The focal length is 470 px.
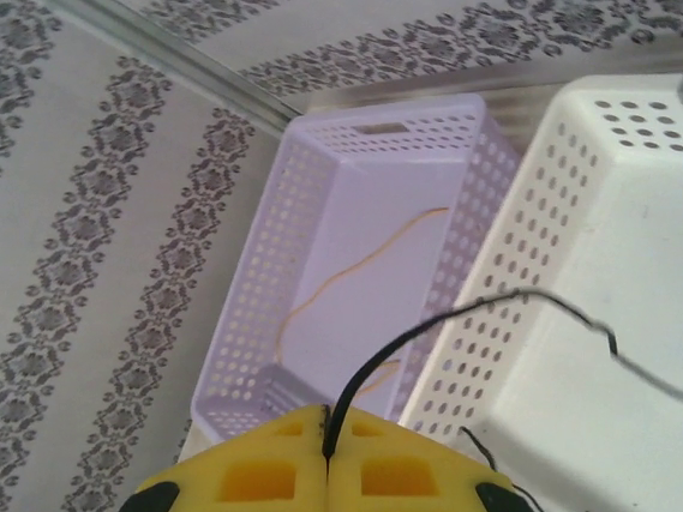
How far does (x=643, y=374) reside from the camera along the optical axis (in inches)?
11.20

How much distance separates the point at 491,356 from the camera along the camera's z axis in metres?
0.33

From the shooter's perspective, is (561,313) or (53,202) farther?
(53,202)

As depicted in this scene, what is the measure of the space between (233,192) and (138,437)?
378mm

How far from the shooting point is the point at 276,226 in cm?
52.3

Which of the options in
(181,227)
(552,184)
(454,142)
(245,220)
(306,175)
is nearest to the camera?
(552,184)

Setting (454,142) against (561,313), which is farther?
(454,142)

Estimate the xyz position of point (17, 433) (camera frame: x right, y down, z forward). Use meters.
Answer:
(-0.400, 0.220, 0.567)

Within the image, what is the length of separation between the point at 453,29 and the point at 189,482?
38.5 centimetres

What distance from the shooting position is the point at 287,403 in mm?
508

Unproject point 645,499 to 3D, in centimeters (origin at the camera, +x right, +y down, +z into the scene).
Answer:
(16.9, 13.6, 26.7)

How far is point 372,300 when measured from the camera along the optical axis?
461 mm

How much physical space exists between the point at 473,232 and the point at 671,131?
12.8cm

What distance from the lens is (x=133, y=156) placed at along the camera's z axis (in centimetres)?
59.1

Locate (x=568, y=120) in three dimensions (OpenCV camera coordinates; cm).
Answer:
(14.0, -8.4, 29.3)

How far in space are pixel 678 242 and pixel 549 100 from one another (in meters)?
0.16

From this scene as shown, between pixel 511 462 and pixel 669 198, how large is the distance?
0.658 ft

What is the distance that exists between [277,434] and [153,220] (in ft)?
1.97

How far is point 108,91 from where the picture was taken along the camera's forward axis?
0.56 m

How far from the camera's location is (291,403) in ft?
1.65

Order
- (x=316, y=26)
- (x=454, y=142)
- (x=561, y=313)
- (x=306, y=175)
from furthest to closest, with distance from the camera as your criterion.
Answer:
(x=306, y=175) → (x=316, y=26) → (x=454, y=142) → (x=561, y=313)

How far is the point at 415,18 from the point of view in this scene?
372 mm

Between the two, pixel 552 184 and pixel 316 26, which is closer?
pixel 552 184
